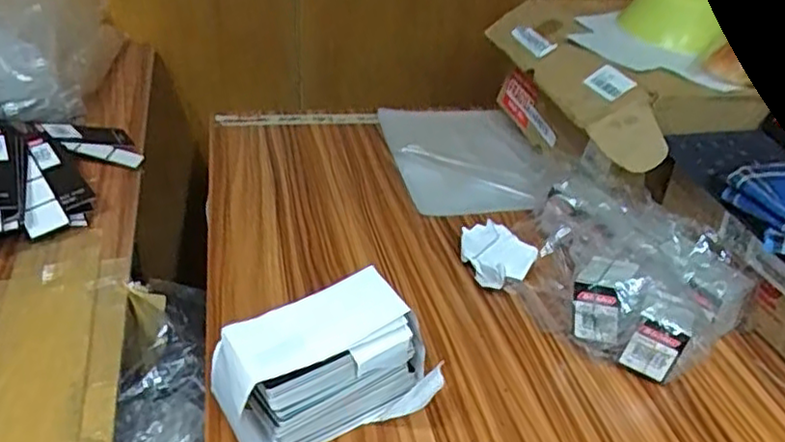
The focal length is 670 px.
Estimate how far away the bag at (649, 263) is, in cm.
60.7
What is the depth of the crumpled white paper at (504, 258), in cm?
61.8
